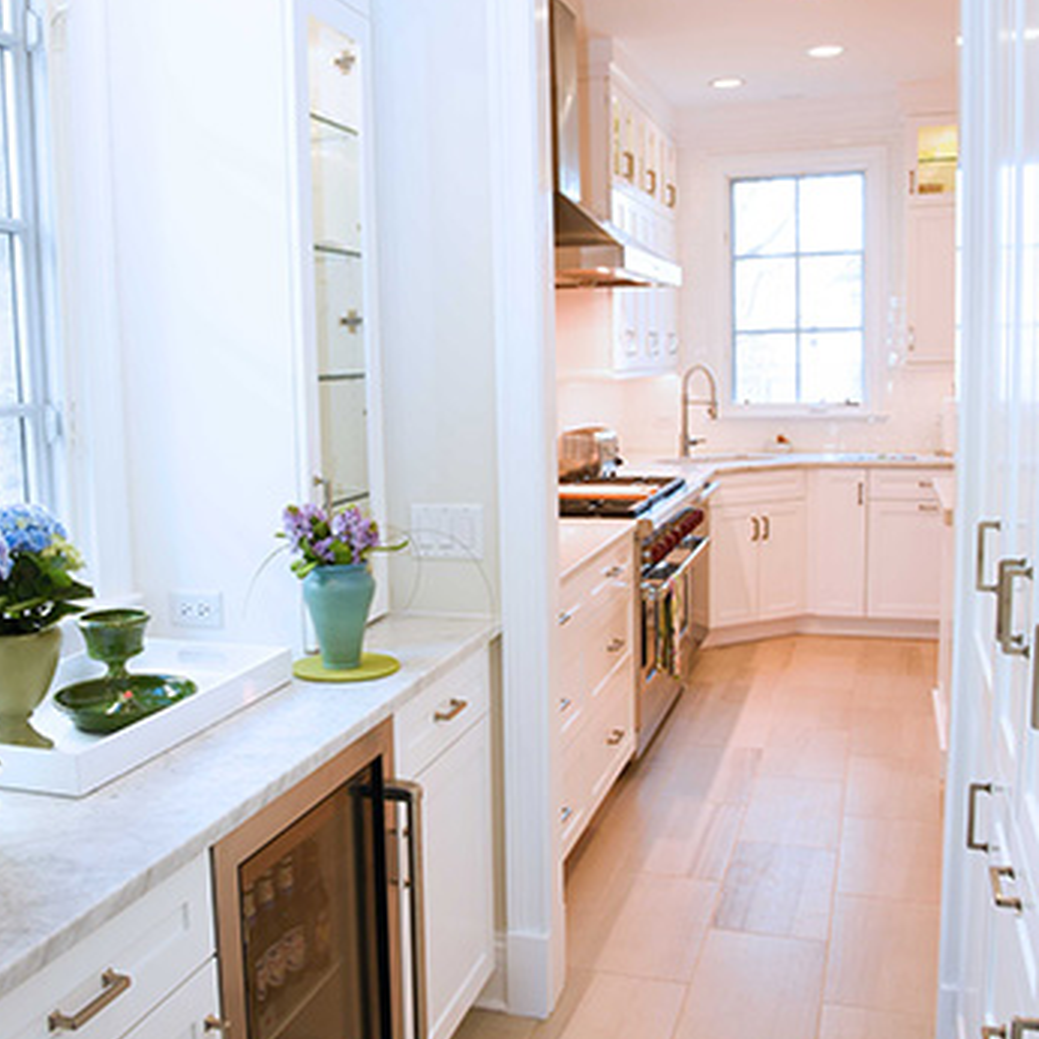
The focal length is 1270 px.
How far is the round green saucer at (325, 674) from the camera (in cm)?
236.1
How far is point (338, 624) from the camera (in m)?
2.330
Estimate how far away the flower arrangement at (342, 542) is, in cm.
230.9
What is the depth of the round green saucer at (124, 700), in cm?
207.8
